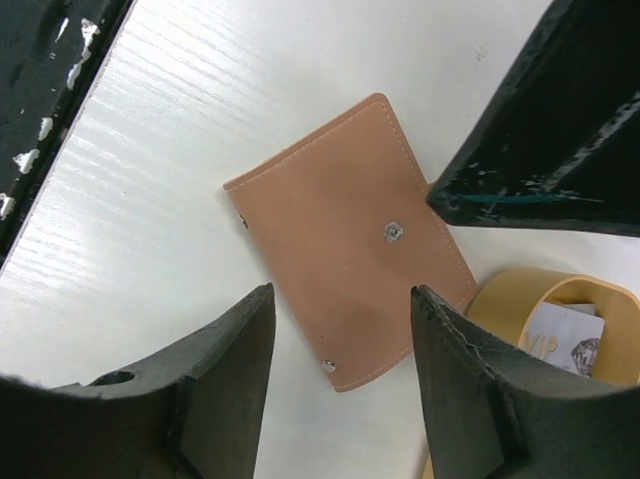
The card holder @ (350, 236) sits 3.7 centimetres from the gripper's fingertips.
